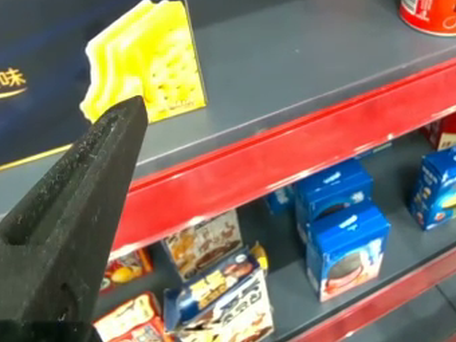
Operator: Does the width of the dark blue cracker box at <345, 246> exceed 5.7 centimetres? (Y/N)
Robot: Y.
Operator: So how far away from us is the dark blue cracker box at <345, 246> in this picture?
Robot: 52.1 centimetres.
